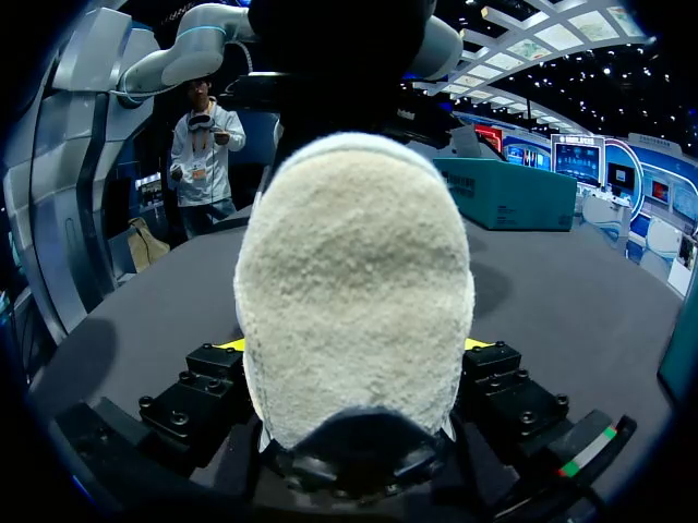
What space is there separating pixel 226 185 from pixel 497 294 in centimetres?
160.7

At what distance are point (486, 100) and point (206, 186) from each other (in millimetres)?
6447

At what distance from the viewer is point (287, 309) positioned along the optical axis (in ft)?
0.165

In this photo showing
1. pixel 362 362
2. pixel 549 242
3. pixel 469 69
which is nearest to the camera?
pixel 362 362

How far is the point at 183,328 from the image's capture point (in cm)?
15.7

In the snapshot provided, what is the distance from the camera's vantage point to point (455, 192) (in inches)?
21.58

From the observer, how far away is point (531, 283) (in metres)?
0.211

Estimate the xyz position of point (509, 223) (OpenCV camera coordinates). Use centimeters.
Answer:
(32.0, -5.6, 39.5)

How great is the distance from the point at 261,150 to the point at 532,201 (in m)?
2.666

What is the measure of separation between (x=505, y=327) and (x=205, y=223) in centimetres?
164.1

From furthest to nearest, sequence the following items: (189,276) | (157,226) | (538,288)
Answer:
(157,226) → (189,276) → (538,288)

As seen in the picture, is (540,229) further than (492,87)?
No

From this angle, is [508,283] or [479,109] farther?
[479,109]

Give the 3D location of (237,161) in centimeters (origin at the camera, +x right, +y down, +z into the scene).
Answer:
(-137.3, -105.3, 233.5)

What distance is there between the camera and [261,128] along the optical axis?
228.8 centimetres

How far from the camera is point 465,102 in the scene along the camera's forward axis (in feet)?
14.706

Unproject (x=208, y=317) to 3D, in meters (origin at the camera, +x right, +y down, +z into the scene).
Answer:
(-0.133, 0.061, 0.176)

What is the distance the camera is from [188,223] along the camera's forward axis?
1.279 metres

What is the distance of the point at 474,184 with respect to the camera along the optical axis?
0.443 m

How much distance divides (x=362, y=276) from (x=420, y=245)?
0.015 meters

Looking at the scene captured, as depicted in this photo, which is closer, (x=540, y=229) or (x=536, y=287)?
(x=536, y=287)

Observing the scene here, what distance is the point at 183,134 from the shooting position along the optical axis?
1.118 meters

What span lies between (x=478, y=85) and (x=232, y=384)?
6.640 m
